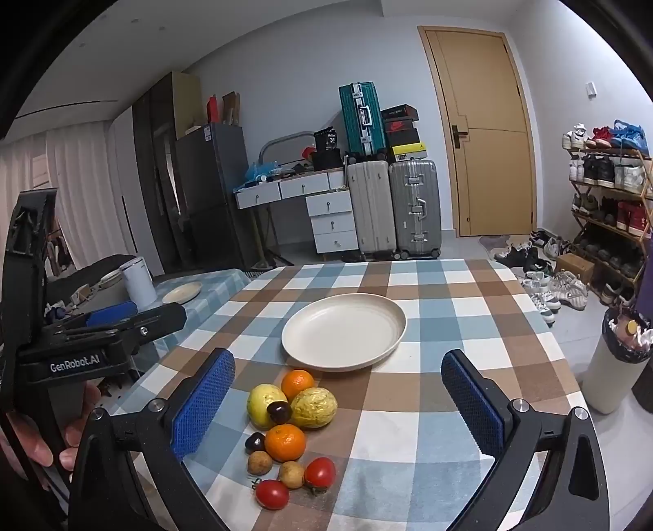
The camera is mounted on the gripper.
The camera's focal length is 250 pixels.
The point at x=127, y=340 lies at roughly 9.6 cm from the camera.
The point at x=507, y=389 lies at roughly 23.5 cm from the camera.
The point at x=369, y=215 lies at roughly 183.9 cm from the camera.
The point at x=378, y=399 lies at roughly 27.7 cm from the camera.
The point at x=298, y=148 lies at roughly 212.1 cm from the camera.
